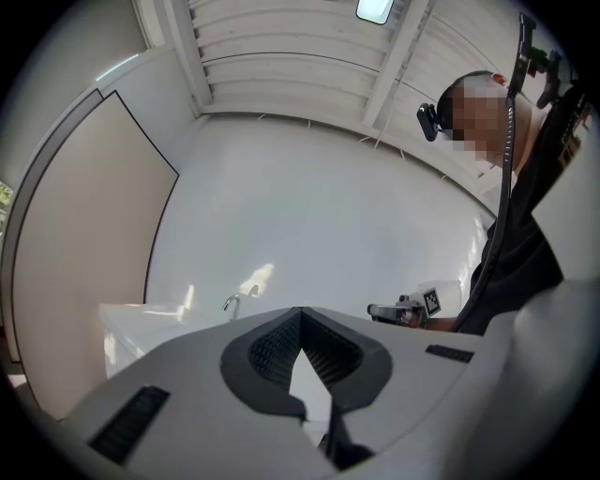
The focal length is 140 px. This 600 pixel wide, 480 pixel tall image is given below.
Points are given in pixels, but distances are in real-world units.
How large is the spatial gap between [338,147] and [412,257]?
1.225 metres

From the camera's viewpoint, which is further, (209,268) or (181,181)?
(181,181)

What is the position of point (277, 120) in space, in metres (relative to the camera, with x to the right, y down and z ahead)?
(-0.267, -1.392, 1.360)

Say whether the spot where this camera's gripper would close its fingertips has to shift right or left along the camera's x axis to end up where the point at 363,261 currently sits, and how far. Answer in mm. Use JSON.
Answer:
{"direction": "right", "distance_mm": 427}

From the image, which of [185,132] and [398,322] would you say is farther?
[185,132]

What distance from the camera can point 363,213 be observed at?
1034 millimetres

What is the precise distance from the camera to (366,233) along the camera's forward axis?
0.982 m

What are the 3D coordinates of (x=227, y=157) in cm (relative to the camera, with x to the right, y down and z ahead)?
(-67.6, -76.8, 112.8)

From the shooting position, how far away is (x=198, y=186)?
1.012m

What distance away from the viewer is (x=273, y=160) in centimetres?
113.8

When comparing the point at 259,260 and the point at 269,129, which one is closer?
the point at 259,260

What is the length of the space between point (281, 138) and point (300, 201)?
31.33 inches

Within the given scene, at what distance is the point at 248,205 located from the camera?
985 mm

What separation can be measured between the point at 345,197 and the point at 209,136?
1616 millimetres

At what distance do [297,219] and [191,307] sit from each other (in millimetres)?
932

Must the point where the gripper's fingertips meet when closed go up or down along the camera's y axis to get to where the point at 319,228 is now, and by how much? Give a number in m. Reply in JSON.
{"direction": "up", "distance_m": 0.128}

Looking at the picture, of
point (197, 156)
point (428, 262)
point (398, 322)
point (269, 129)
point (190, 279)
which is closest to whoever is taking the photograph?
point (398, 322)

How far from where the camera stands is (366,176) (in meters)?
1.163

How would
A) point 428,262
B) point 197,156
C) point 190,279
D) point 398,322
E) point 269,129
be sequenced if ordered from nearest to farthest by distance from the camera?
1. point 398,322
2. point 190,279
3. point 428,262
4. point 197,156
5. point 269,129

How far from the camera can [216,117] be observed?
136.1 cm

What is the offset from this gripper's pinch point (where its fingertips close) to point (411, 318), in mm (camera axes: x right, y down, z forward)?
(268, 144, 161)

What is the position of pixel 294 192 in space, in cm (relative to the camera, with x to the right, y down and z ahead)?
(-3.8, -35.4, 104.5)

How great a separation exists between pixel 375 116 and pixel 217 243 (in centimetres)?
177.7

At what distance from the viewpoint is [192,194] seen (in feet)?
3.232

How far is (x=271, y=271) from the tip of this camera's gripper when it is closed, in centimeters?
78.2

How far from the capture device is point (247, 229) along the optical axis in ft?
3.051

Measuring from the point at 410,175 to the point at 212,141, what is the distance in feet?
7.170
